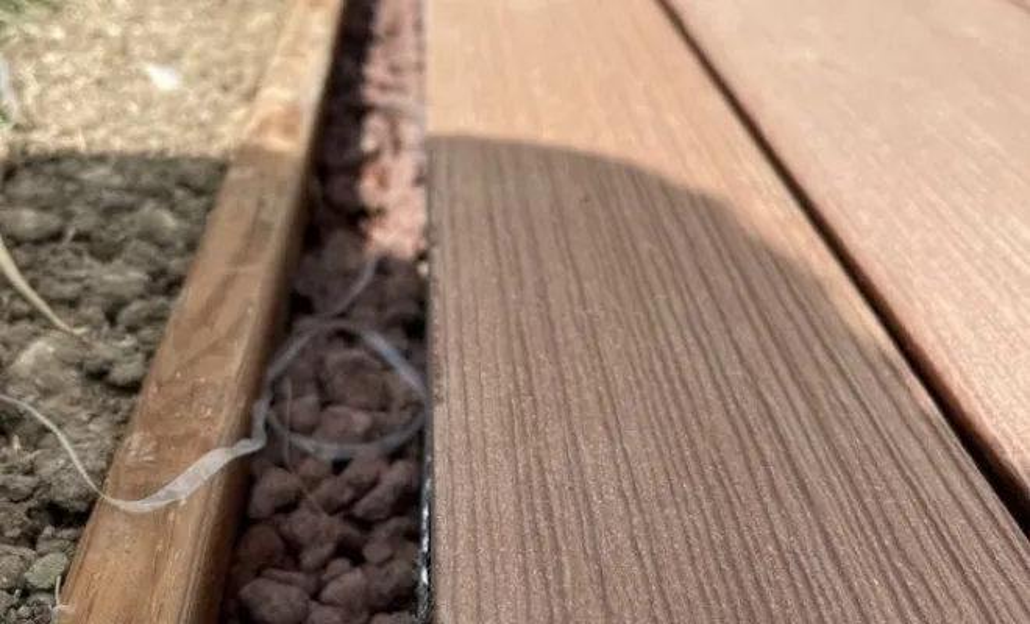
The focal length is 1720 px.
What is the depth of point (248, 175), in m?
0.488
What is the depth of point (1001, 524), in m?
0.350
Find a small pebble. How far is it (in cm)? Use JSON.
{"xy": [387, 492], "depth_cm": 42.4}
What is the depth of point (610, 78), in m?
0.507
